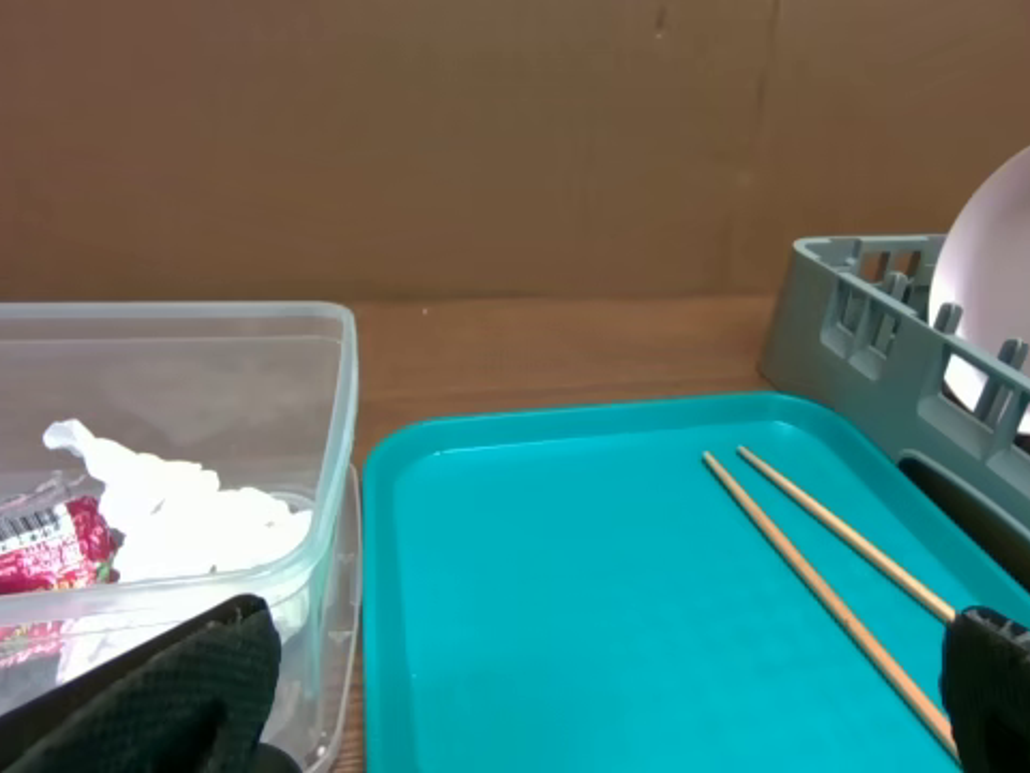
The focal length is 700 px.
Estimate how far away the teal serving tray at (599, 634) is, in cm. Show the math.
True size ~ 30.7 cm
Opposite edges: (365, 585), (1011, 580)
Apparent size = sqrt((1011 - 365)**2 + (585 - 580)**2) = 646 px
Distance = focal length * true size / apparent size = 700 * 30.7 / 646 = 33.3 cm
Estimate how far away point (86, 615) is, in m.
0.169
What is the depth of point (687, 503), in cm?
38.8
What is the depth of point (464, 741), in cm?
25.4
